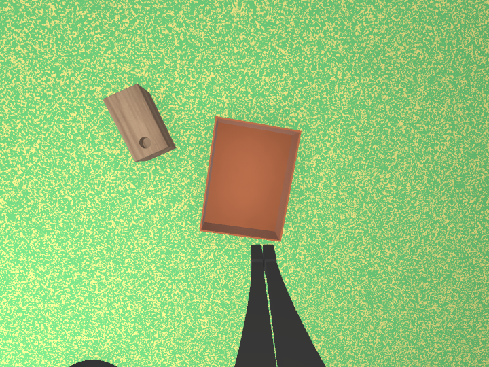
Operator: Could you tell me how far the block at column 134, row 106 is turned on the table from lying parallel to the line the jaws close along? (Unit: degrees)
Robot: Approx. 67°.
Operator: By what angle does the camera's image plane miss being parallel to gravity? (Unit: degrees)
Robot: Approx. 82°.
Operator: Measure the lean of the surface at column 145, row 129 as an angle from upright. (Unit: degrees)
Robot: Approx. 90°.
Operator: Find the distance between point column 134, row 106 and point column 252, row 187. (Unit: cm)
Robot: Approx. 14 cm.
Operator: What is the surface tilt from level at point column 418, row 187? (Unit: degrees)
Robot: Approx. 0°.
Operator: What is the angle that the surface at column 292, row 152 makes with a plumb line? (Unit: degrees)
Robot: Approx. 1°.
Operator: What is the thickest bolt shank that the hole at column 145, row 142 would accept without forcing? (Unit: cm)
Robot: Approx. 1 cm.
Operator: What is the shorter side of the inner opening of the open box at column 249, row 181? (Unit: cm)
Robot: Approx. 8 cm.
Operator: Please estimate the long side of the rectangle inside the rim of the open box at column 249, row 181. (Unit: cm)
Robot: Approx. 11 cm.
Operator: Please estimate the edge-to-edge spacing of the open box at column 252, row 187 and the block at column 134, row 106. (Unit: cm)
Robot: Approx. 4 cm.
